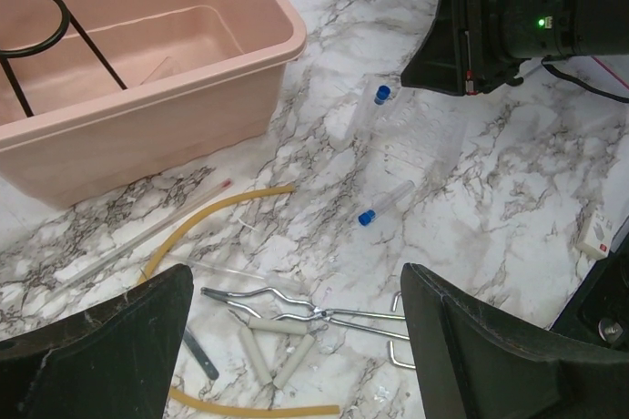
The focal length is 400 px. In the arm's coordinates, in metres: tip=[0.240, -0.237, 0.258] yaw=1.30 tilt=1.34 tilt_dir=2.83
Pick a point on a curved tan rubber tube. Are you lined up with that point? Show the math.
Curved tan rubber tube: at (320, 410)
Spot straight below the gripper: (265, 359)
Offset right in the picture ≈ 0.052 m
Offset up in the picture ≈ -0.043 m
Picture right, in the arm's axes = (cos(yaw), sin(yaw)) = (cos(1.30), sin(1.30)) = (0.267, 0.964)
Picture up, in the arm's axes = (-sin(yaw), cos(yaw)) = (-0.964, 0.267)
Move = offset right * picture right + offset up * picture up = 0.052 * (0.267, 0.964) + (-0.043) * (-0.964, 0.267) = (0.055, 0.039) m
Target = tip + move = (0.240, -0.237) + (0.055, 0.039) = (0.295, -0.198) m
Length of the move = sqrt(0.055^2 + 0.039^2) = 0.067 m
Lined up (within 0.02 m)? 0.067 >= 0.02, so no
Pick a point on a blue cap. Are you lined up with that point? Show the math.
Blue cap: at (366, 218)
Spot straight below the gripper: (265, 359)
Offset right in the picture ≈ 0.102 m
Offset up in the picture ≈ 0.148 m
Picture right, in the arm's axes = (cos(yaw), sin(yaw)) = (cos(1.30), sin(1.30)) = (0.267, 0.964)
Picture up, in the arm's axes = (-sin(yaw), cos(yaw)) = (-0.964, 0.267)
Move = offset right * picture right + offset up * picture up = 0.102 * (0.267, 0.964) + 0.148 * (-0.964, 0.267) = (-0.115, 0.138) m
Target = tip + move = (0.240, -0.237) + (-0.115, 0.138) = (0.125, -0.099) m
Length of the move = sqrt((-0.115)^2 + 0.138^2) = 0.180 m
Lined up (within 0.02 m)? 0.180 >= 0.02, so no
